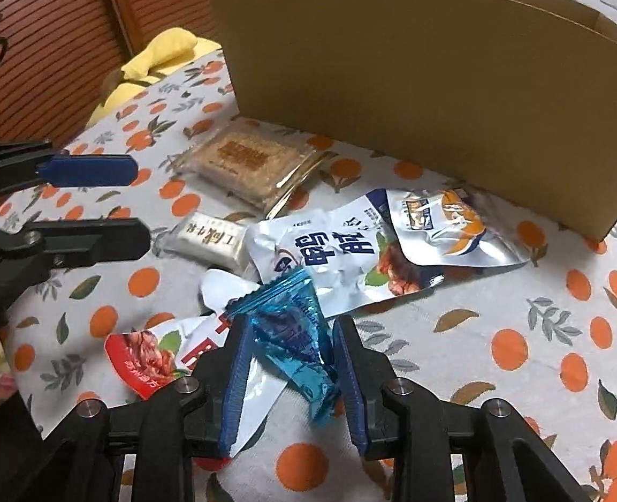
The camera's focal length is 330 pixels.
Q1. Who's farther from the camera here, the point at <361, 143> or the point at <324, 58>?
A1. point at <361, 143>

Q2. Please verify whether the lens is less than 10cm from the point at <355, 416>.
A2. Yes.

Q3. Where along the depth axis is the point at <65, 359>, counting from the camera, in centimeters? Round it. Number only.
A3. 15

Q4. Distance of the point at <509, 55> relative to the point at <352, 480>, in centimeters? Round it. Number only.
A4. 20

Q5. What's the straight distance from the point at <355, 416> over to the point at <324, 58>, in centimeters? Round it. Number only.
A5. 20

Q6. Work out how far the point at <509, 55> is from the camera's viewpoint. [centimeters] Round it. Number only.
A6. 12

